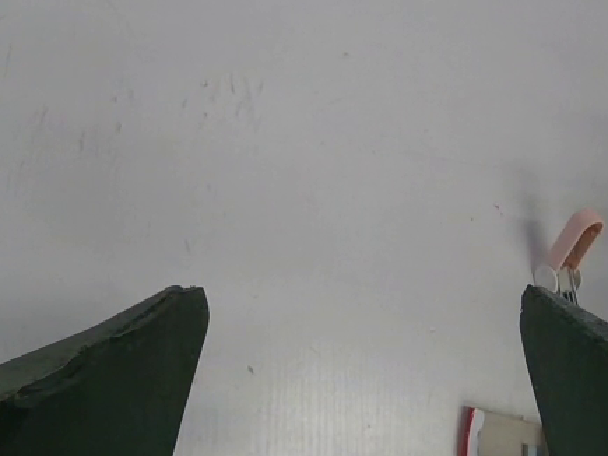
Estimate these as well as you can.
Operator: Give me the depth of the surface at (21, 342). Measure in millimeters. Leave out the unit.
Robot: 336
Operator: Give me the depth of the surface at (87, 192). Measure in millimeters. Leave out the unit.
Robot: 368
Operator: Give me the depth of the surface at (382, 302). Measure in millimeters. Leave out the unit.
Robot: 395
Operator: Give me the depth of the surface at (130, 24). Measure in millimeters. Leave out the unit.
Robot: 407
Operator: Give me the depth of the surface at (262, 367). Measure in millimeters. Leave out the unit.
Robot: 363
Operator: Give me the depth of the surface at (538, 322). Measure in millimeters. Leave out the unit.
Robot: 127
